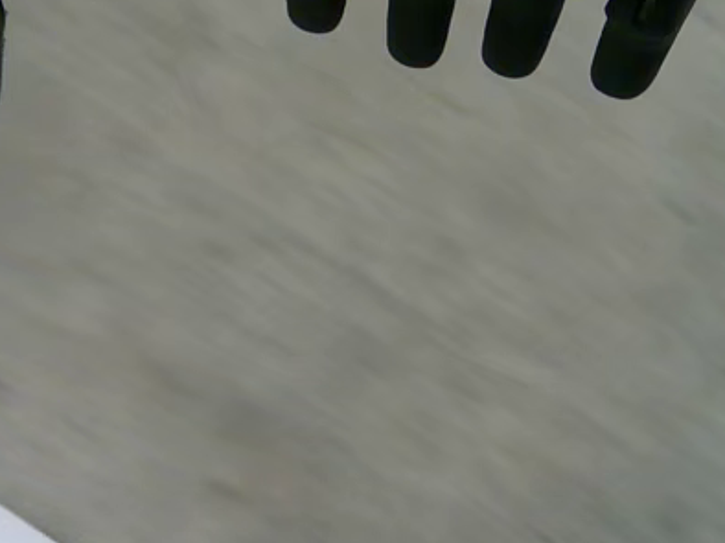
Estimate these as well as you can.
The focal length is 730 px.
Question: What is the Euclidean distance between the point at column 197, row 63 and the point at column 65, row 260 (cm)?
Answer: 18.2cm

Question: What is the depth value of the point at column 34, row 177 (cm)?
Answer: 54.4cm

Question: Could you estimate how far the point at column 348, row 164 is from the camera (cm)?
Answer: 54.9cm

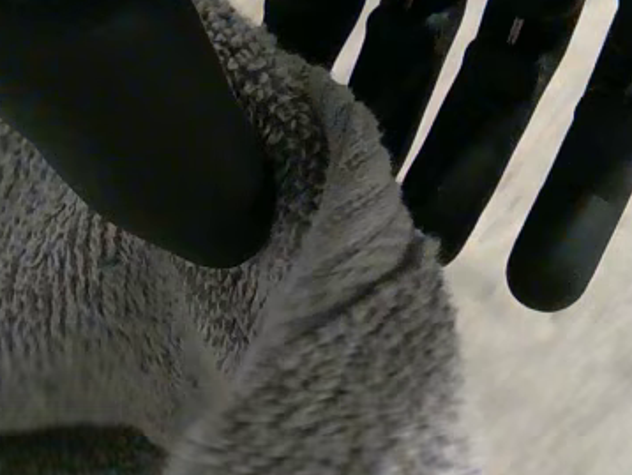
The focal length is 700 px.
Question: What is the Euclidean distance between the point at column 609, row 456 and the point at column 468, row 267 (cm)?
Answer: 18.9cm

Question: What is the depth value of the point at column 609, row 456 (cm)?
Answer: 53.9cm

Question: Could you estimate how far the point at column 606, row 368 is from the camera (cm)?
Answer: 55.9cm

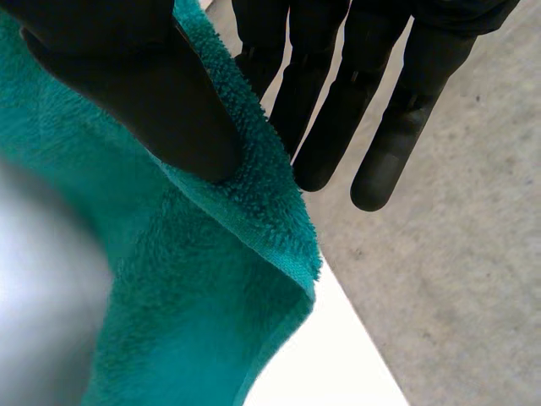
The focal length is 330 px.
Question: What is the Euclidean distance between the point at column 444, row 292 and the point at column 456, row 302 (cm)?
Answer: 2.7cm

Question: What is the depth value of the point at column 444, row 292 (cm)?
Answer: 63.9cm

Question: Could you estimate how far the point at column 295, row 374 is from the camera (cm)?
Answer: 45.9cm

